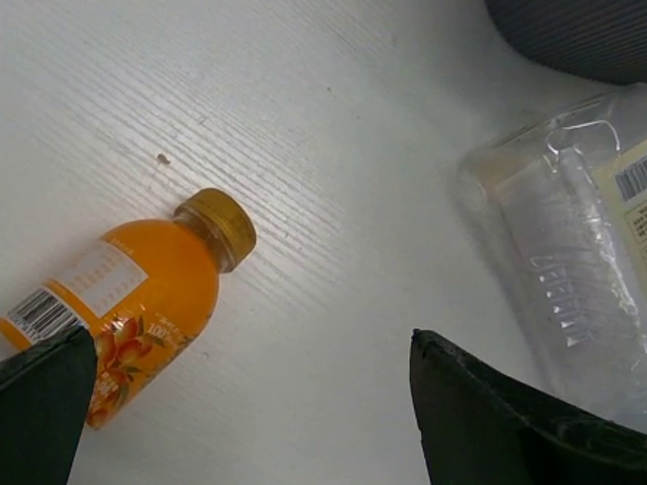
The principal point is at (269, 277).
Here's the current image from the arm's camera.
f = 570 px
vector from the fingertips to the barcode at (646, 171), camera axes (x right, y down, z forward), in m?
(0.194, -0.070, 0.132)

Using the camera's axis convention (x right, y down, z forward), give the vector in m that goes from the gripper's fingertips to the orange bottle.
(-0.046, -0.013, 0.081)

